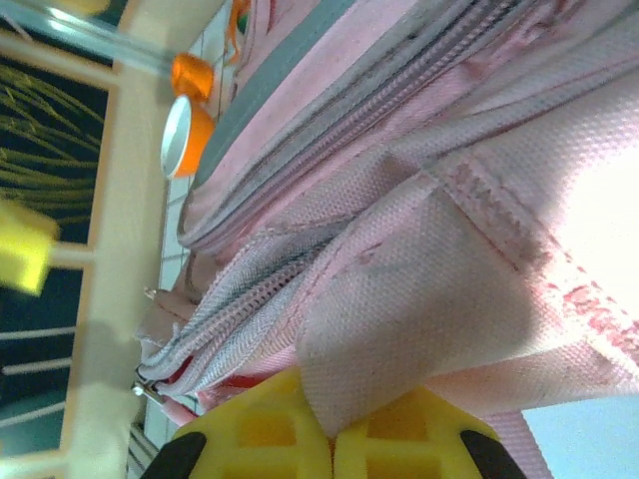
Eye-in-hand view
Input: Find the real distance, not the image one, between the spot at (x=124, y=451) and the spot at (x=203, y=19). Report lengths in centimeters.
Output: roughly 79.8cm
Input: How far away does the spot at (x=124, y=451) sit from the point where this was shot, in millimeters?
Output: It's 720mm away.
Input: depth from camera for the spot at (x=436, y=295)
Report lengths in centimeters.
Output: 7.2cm.
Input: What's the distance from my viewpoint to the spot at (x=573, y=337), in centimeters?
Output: Estimated at 7.5cm.
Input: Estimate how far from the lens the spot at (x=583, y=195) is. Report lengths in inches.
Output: About 2.7in from the camera.
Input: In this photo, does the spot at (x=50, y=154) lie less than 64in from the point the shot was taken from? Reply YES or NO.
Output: YES
